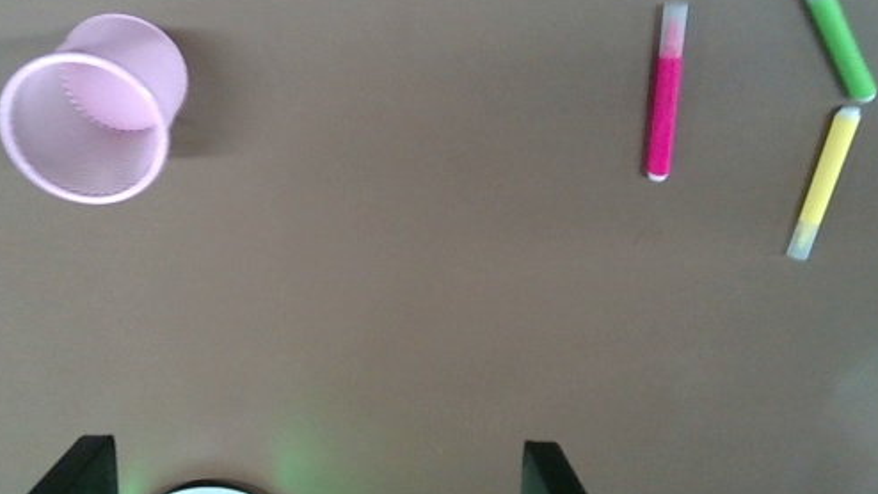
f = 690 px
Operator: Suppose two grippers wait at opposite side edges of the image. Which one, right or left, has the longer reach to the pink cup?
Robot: Right
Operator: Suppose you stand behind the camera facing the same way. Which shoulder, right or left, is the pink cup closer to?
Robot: Left
